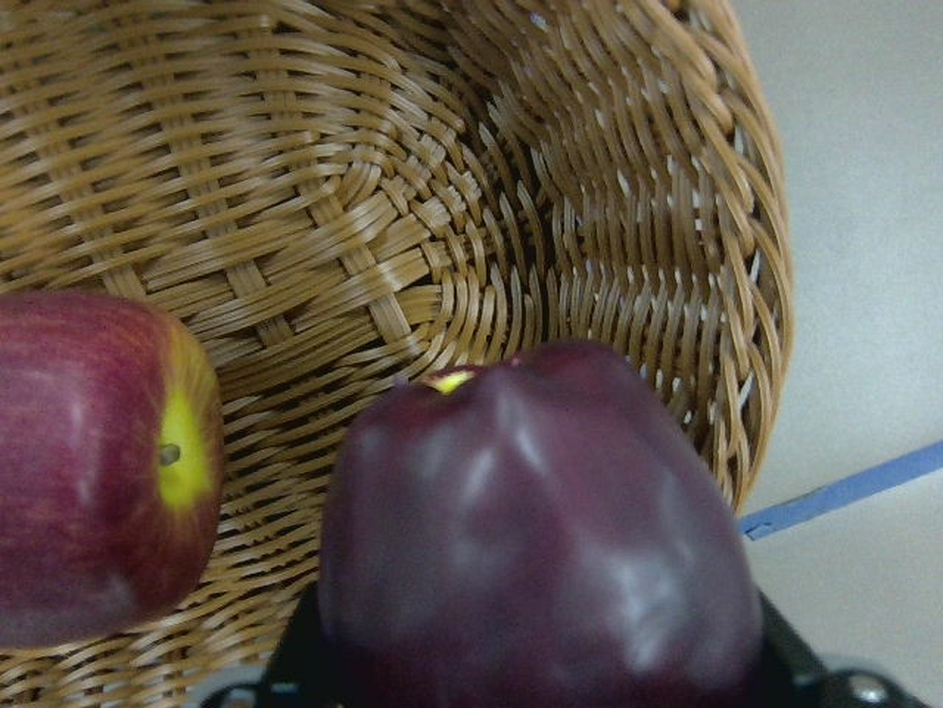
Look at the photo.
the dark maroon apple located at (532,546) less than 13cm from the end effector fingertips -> Yes
